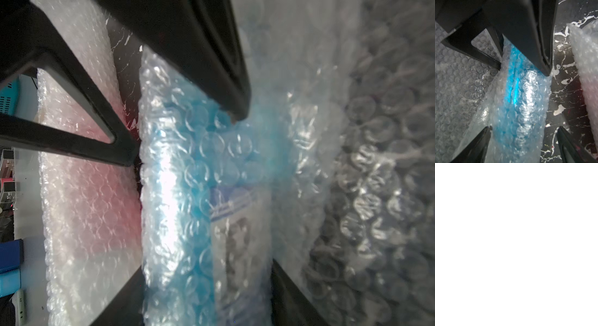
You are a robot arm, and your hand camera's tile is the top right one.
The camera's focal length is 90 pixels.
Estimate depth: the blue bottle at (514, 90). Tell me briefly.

Looking through the camera, the blue bottle at (514, 90) is about 3.7 in away.

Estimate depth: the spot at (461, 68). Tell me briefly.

Looking through the camera, the spot at (461, 68) is about 6.0 in away.

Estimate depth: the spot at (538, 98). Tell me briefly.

Looking through the camera, the spot at (538, 98) is about 3.8 in away.

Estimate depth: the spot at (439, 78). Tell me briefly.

Looking through the camera, the spot at (439, 78) is about 6.1 in away.

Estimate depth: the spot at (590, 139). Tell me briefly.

Looking through the camera, the spot at (590, 139) is about 5.0 in away.

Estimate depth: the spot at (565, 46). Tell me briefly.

Looking through the camera, the spot at (565, 46) is about 5.6 in away.

